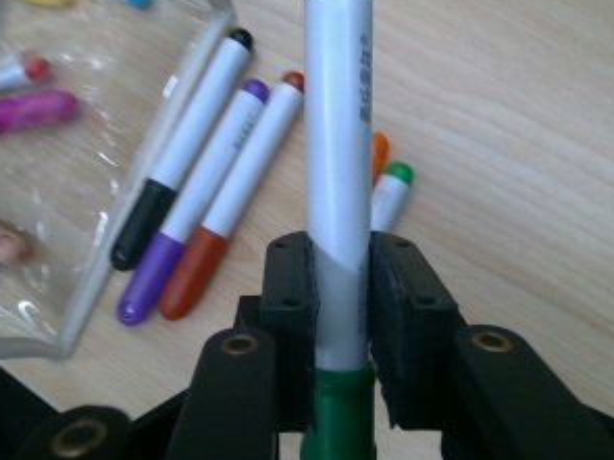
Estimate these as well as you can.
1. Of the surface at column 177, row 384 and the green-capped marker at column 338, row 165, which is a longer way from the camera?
the surface at column 177, row 384
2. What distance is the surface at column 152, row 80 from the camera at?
241 mm
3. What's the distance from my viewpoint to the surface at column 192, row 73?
235 mm
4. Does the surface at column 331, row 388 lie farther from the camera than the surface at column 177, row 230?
nope
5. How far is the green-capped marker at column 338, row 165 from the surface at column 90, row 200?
181 mm
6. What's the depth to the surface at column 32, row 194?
239 mm
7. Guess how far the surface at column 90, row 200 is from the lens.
236 mm
